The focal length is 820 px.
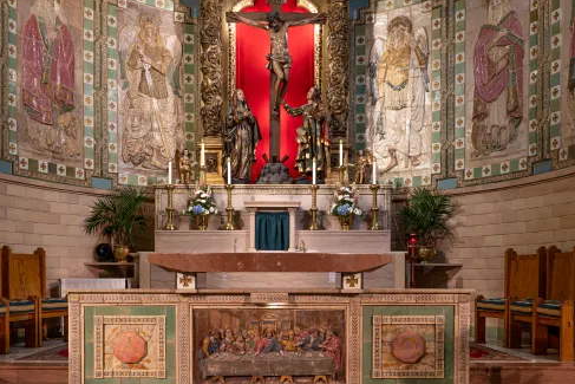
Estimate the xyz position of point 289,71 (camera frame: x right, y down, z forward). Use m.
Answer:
(0.04, -2.07, 13.96)

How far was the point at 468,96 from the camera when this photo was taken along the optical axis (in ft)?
42.6

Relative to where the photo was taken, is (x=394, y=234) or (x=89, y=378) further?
(x=394, y=234)

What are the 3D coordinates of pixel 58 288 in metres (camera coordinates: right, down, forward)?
(-3.40, 1.44, 12.07)

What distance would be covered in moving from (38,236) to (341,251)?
445 centimetres

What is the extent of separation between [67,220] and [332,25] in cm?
542

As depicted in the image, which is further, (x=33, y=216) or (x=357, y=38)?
(x=357, y=38)

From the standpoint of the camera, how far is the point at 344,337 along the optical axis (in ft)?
24.3

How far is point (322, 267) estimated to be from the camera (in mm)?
7076

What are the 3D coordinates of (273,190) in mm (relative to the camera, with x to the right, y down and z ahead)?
(-223, -19, 12828)

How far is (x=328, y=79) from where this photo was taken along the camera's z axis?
1374 centimetres

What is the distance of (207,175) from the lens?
13.3 metres

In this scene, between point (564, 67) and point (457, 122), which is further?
point (457, 122)

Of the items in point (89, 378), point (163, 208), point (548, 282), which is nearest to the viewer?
point (89, 378)

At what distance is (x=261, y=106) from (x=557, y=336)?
21.2 ft

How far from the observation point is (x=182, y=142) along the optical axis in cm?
1400

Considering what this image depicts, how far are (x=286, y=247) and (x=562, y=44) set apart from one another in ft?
15.9

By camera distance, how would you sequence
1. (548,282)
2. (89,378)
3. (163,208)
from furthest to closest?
1. (163,208)
2. (548,282)
3. (89,378)

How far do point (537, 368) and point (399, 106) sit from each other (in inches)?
255

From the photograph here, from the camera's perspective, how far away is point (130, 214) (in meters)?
12.6

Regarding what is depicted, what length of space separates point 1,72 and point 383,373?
276 inches

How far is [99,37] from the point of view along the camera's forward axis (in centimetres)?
1322

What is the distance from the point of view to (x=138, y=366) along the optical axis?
7314mm
